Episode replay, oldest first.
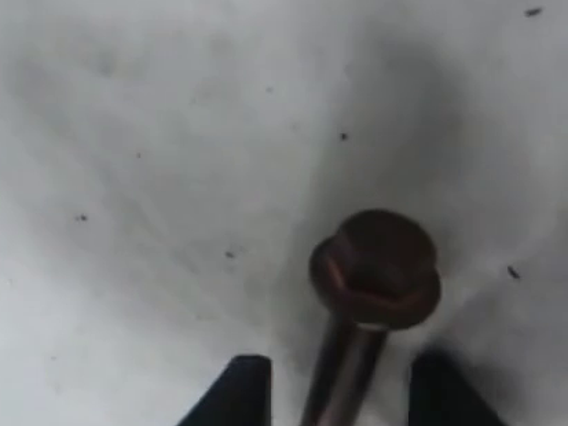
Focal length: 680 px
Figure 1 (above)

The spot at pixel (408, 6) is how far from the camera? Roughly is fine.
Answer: 9 cm
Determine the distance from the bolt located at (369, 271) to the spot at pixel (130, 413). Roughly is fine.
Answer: 8 cm
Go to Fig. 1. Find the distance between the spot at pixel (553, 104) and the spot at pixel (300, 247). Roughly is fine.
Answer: 5 cm
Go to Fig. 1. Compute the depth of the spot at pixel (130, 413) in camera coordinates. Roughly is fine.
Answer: 15 cm
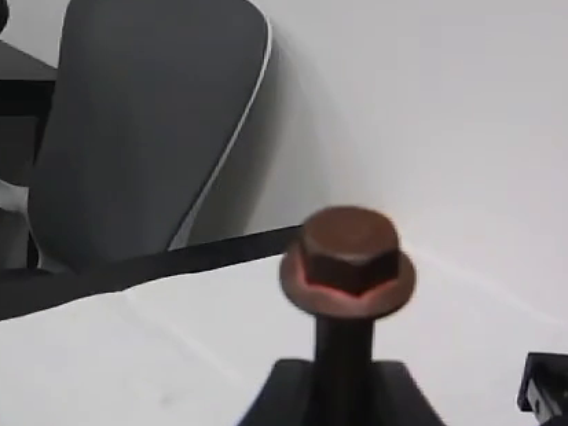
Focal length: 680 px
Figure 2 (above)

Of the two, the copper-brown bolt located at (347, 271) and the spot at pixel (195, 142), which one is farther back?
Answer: The spot at pixel (195, 142)
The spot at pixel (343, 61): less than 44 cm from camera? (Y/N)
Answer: N
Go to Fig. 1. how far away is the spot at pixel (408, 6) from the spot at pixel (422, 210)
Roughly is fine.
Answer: 3 cm
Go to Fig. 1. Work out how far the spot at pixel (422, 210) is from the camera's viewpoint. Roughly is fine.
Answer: 10 cm
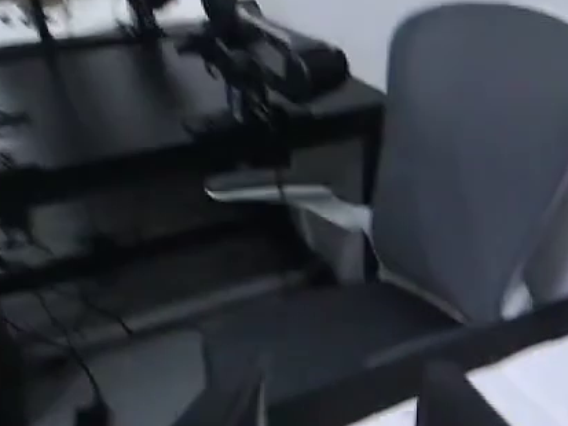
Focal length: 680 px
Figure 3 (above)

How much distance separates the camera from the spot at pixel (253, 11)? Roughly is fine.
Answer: 128 cm
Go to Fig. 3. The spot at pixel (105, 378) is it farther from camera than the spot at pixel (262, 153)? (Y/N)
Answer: Y
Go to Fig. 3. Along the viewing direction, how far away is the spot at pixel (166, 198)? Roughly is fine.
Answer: 258 cm
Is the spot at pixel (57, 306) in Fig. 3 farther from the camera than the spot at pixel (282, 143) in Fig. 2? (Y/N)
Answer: Y
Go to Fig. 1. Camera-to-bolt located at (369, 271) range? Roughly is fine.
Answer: 10 cm
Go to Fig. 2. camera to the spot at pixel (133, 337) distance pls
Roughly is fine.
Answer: 58 cm
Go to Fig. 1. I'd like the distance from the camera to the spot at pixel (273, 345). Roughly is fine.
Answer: 12 cm
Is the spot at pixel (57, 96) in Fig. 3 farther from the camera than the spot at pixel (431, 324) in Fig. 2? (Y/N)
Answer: Y
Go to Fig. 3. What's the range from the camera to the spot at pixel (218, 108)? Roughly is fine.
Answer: 148 cm
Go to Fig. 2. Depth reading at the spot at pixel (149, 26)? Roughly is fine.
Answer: 108 cm
